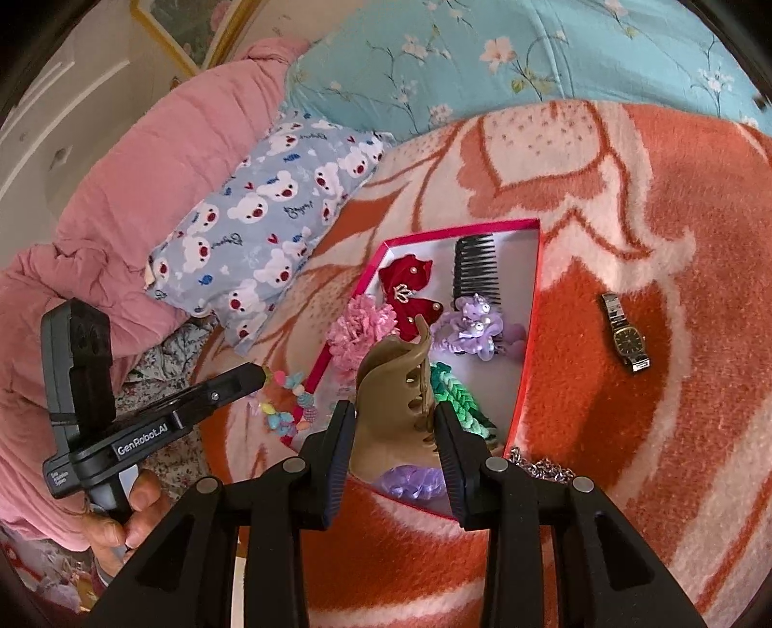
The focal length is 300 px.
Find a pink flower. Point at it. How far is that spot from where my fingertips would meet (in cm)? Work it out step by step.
Where the fingertips would meet: at (393, 414), depth ≈ 12.9 cm
Pink flower: at (363, 323), depth ≈ 28.7 cm
Forward = object depth - fingertip depth = 28.7 - 12.9 = 15.8 cm
Right of the fingertips ≈ -2.8 cm
Down from the fingertips ≈ -4.4 cm
Distance = √(forward² + right² + down²) = √(15.8² + (-2.8)² + (-4.4)²) = 16.6 cm
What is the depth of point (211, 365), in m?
0.54
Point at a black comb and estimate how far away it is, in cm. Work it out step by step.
Position in the image: (475, 269)
Edges: (453, 273), (497, 269)
Size in pixels = √((497 - 453)² + (273 - 269)²) = 44 px
Real size ≈ 4.5 cm
Depth = focal length × real size / size in pixels = 300 × 4.5 / 44 = 30.7 cm
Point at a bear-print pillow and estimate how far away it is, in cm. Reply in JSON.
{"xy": [242, 245], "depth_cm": 46.2}
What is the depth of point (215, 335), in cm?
63.1
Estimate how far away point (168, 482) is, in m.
0.49
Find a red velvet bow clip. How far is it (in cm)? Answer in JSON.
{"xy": [408, 273], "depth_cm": 34.7}
